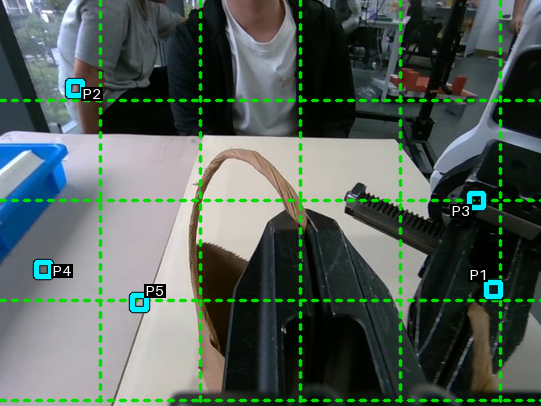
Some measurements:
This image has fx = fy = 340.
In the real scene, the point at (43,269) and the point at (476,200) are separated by 42.2 cm, point to point.
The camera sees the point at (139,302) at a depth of 34.0 cm.
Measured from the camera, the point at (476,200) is 11.9 cm away.
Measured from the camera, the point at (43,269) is 37.2 cm away.
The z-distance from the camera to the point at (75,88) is 121.0 cm.
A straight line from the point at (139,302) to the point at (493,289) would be 32.1 cm long.
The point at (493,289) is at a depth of 10.3 cm.
